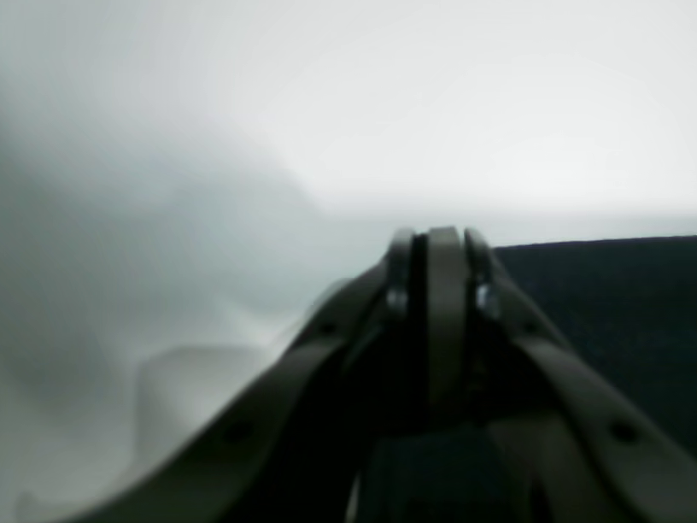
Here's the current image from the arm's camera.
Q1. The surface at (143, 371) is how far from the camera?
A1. 20.4 cm

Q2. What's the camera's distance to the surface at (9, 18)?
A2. 21.2 cm

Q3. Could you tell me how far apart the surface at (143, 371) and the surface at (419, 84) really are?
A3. 16.0 cm

